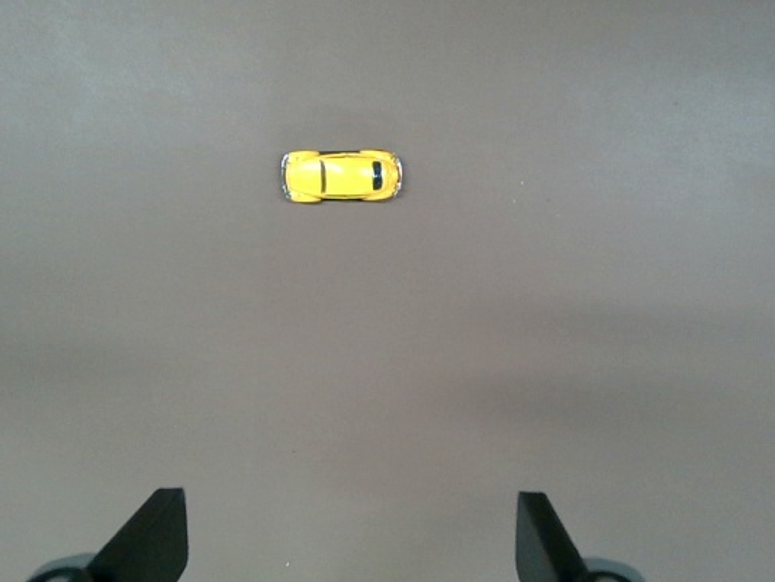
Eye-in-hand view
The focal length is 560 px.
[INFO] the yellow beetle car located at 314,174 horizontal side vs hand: left
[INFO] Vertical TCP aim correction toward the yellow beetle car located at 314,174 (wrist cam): up
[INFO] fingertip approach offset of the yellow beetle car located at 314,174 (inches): 14.6
